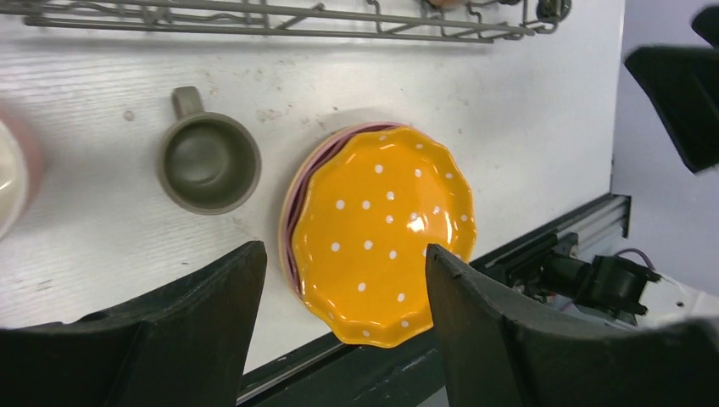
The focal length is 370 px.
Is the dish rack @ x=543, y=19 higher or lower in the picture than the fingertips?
higher

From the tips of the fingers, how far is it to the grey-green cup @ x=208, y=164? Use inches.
6.9

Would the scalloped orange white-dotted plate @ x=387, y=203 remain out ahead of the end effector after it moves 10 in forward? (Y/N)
N

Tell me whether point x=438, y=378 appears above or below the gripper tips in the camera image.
below

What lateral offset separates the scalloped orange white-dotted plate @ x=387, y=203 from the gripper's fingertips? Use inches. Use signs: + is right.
1.2

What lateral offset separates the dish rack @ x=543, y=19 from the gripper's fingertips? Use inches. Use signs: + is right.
7.5

